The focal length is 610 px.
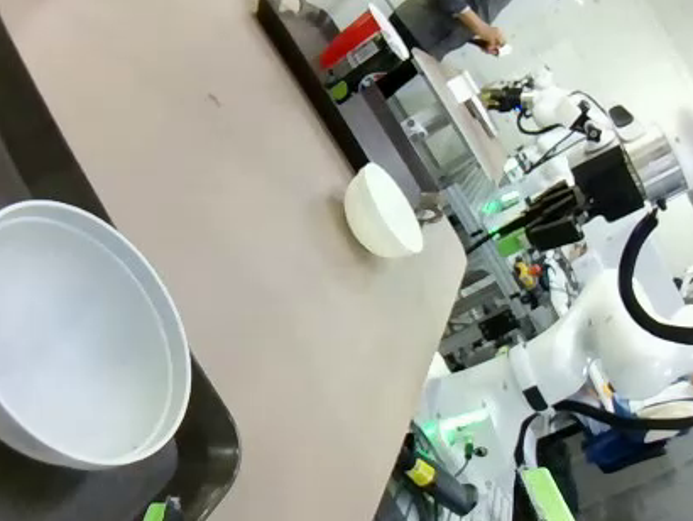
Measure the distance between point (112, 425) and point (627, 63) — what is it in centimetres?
449.8

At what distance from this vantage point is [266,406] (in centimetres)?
38.7

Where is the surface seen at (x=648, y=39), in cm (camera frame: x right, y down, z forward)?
(216.8, -157.1, 383.2)

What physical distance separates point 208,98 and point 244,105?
0.064 metres

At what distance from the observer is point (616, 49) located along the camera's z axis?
12.845 ft

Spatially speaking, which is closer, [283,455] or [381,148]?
[283,455]

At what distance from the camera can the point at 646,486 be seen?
3.899 m

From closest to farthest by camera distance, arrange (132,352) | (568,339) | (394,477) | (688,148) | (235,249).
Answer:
(132,352)
(235,249)
(688,148)
(394,477)
(568,339)

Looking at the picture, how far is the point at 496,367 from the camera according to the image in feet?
3.169

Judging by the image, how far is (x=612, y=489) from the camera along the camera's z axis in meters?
3.986

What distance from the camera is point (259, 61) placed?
27.52 inches

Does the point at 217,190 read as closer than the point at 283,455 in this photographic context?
No

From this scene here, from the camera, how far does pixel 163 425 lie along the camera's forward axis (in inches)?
9.33

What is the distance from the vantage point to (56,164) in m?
0.297

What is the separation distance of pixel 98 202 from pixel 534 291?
2.542m

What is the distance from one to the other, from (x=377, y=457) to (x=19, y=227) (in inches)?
13.57

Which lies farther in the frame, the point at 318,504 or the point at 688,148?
the point at 688,148

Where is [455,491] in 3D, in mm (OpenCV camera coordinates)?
(158, 328, 826)

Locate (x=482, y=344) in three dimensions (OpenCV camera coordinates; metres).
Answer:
(0.635, 0.387, 2.792)

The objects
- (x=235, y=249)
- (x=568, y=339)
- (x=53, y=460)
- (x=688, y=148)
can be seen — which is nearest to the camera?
(x=53, y=460)

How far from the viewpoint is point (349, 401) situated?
48.3cm

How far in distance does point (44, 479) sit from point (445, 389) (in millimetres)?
827

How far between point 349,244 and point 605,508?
4249 millimetres
